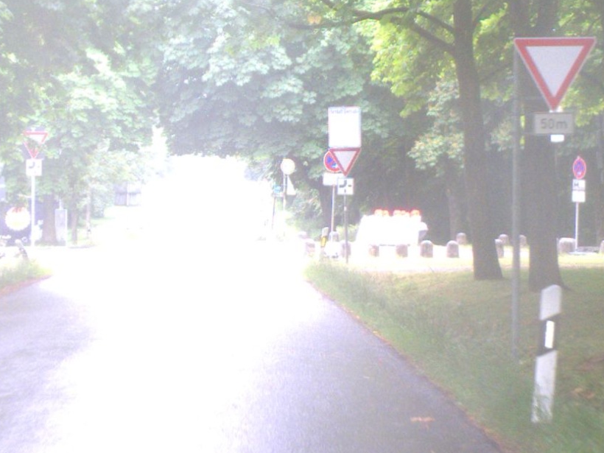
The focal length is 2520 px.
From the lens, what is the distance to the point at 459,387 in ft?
68.1

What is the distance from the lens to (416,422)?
17.4 metres

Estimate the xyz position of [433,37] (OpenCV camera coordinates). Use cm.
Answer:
(309, -442, 5954)

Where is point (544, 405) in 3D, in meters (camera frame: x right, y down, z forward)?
(1.52, 1.12, 15.88)

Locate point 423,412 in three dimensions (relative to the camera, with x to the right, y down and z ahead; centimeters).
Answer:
(88, 133, 1824)

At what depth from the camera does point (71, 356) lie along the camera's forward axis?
23472 millimetres

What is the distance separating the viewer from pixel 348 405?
61.0 feet

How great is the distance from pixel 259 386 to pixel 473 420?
270cm

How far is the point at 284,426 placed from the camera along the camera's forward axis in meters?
16.9

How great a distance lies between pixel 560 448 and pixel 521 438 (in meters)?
0.67

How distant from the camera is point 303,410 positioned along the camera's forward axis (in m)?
17.8

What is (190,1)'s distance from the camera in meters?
51.3

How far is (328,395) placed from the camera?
19356mm

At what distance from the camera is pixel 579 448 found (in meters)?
15.7
